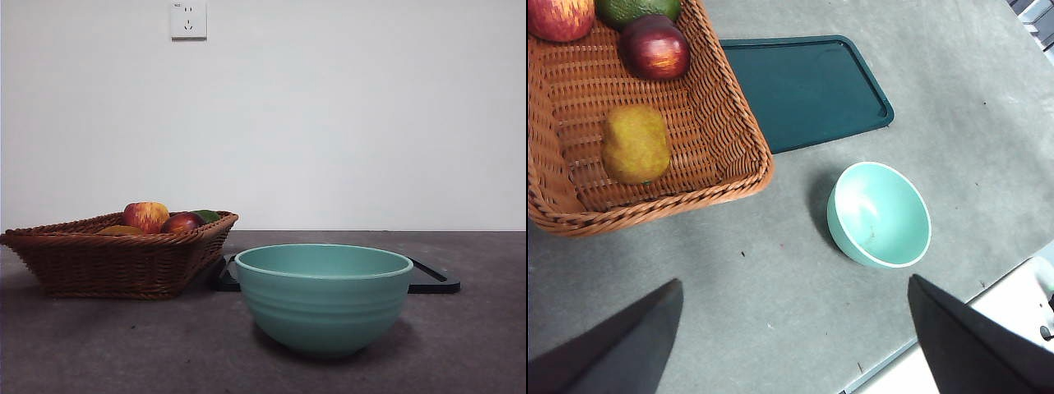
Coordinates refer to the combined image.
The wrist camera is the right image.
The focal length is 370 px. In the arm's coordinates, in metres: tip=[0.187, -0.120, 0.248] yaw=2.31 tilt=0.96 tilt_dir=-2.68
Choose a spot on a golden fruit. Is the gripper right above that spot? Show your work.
Golden fruit: pixel (636, 144)
Spot straight below the gripper: (695, 372)
Offset right in the image ≈ -0.080 m
Offset up in the image ≈ 0.158 m
Image right, in the arm's axes = (cos(yaw), sin(yaw)) = (cos(2.31), sin(2.31)) = (-0.674, 0.739)
Image up, in the arm's axes = (-sin(yaw), cos(yaw)) = (-0.739, -0.674)
Move = offset right × image right + offset up × image up = -0.080 × (-0.674, 0.739) + 0.158 × (-0.739, -0.674) = (-0.063, -0.166) m
Goal = tip + move = (0.187, -0.120) + (-0.063, -0.166) = (0.124, -0.286) m
Length of the move = √((-0.063)² + (-0.166)²) = 0.178 m
Lined up (within 0.02 m)? 0.178 ≥ 0.02, so no
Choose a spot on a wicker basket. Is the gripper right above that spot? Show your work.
Wicker basket: pixel (734, 115)
Spot straight below the gripper: (695, 372)
Offset right in the image ≈ -0.003 m
Offset up in the image ≈ 0.222 m
Image right, in the arm's axes = (cos(yaw), sin(yaw)) = (cos(2.31), sin(2.31)) = (-0.674, 0.739)
Image up, in the arm's axes = (-sin(yaw), cos(yaw)) = (-0.739, -0.674)
Move = offset right × image right + offset up × image up = -0.003 × (-0.674, 0.739) + 0.222 × (-0.739, -0.674) = (-0.162, -0.152) m
Goal = tip + move = (0.187, -0.120) + (-0.162, -0.152) = (0.025, -0.272) m
Length of the move = √((-0.162)² + (-0.152)²) = 0.222 m
Lined up (within 0.02 m)? 0.222 ≥ 0.02, so no
